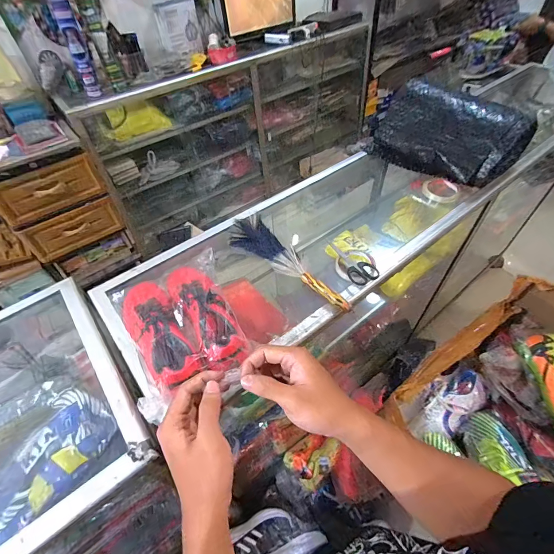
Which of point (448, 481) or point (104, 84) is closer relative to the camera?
point (448, 481)

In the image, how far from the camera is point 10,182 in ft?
4.145

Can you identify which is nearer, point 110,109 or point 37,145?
point 37,145

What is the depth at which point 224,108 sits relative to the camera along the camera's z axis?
5.943 ft

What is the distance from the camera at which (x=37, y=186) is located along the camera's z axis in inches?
52.23

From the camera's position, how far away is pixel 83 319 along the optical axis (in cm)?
61.1

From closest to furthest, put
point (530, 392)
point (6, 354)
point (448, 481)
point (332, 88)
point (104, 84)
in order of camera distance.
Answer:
point (448, 481), point (530, 392), point (104, 84), point (6, 354), point (332, 88)

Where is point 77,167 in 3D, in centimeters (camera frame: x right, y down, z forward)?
(-86.3, -47.2, 137.6)

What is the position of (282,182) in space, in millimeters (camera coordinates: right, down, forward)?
(47, -746, 2510)

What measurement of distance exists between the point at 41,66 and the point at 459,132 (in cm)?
176.0

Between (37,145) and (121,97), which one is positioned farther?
(121,97)

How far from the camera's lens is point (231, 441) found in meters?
1.189

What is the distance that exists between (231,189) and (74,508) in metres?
1.909

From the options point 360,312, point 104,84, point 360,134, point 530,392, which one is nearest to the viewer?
point 530,392

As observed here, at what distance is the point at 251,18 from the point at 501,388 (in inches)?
82.45

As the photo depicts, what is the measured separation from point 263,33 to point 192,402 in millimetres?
2165

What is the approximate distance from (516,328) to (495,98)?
1.788 metres

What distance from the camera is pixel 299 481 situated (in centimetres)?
108.6

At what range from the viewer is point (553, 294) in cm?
73.9

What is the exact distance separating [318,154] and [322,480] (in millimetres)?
1960

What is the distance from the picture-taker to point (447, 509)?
13.91 inches

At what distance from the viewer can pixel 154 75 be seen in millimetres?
1545

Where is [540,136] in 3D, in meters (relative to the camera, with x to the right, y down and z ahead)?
(1.155, -0.616, 1.393)
